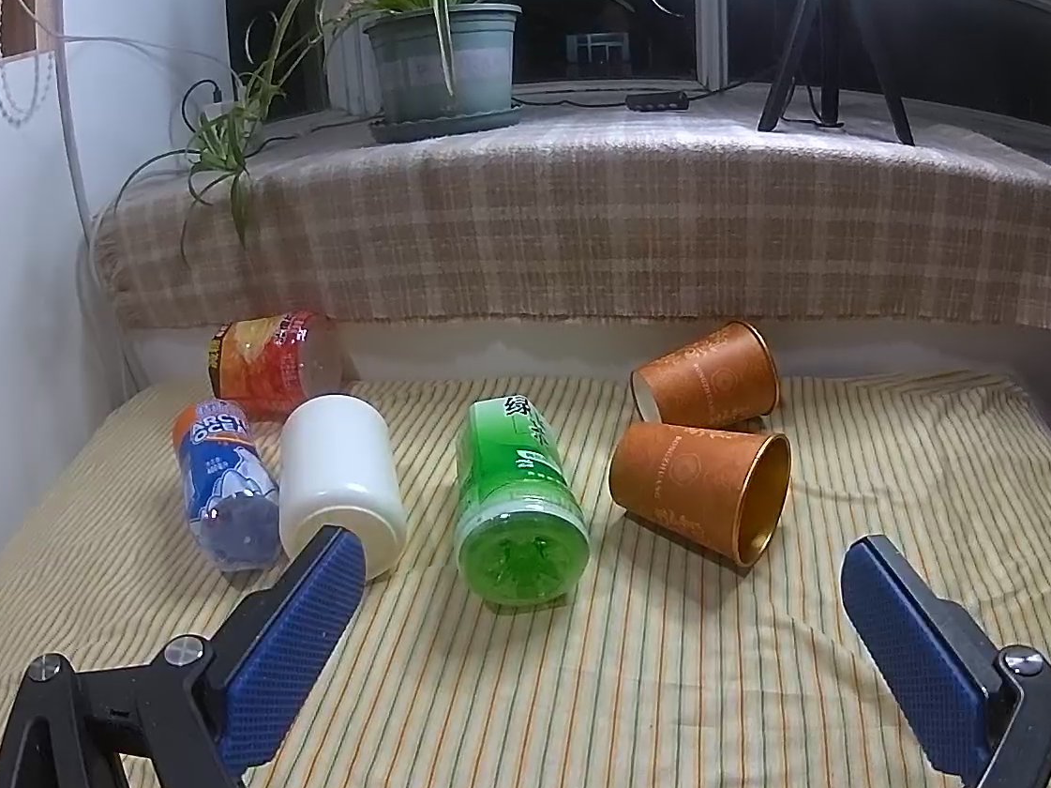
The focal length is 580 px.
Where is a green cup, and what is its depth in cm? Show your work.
Location: (517, 500)
Endpoints: (456, 512), (572, 492)
Span in the image = sqrt((572 - 456)**2 + (512 - 492)**2) = 118 px
Physical span ~ 5.7 cm
Depth = focal length * physical span / span in the image = 580 * 5.7 / 118 = 28.0 cm
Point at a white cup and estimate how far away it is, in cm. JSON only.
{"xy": [338, 474], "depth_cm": 27.1}
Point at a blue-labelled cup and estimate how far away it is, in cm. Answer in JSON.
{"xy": [224, 481], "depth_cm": 27.2}
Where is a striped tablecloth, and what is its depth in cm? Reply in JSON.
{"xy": [594, 697], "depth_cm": 22.9}
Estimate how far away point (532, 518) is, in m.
0.253
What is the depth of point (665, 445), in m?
0.303
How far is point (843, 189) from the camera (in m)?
0.369
